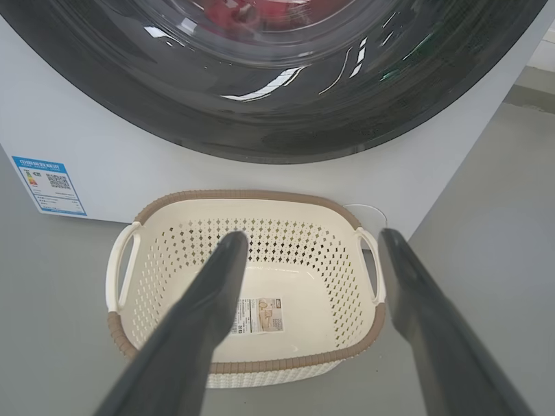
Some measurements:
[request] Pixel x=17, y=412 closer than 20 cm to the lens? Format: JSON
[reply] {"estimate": false}
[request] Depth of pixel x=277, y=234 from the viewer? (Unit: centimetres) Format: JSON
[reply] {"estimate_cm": 49.4}
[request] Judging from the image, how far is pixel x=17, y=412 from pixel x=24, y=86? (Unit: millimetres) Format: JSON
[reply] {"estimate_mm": 344}
